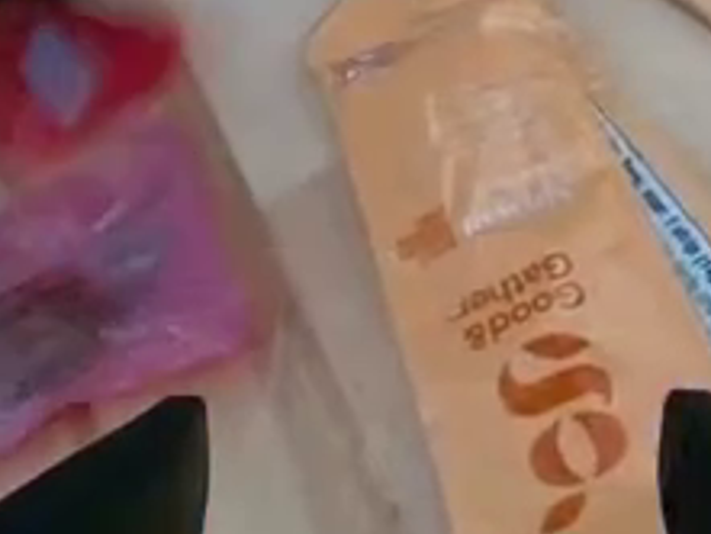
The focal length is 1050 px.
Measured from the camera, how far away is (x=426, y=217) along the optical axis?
19.4cm

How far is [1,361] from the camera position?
20.5cm

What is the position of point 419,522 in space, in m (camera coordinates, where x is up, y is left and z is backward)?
(-0.040, -0.010, -0.165)

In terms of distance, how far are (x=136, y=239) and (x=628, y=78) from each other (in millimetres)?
102

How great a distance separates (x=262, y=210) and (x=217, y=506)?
0.061m

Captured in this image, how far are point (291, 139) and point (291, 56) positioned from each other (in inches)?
0.96

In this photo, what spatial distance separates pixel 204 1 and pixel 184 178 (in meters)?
0.055

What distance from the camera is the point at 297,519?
0.171 meters

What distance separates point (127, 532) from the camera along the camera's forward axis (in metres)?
0.078

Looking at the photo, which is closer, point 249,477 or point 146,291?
point 249,477

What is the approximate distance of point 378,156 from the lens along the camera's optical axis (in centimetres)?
20.6

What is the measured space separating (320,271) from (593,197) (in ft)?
0.169

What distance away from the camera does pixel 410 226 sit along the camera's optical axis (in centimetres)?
19.4

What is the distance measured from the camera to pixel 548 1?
0.218 metres

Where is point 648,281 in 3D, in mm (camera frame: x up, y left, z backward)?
(-2, -48, -171)

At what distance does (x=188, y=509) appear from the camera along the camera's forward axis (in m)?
0.095

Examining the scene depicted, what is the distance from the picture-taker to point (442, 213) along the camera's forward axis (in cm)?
19.3

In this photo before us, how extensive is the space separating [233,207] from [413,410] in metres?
0.061

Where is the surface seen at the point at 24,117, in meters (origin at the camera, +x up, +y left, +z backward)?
(0.034, 0.076, -0.239)
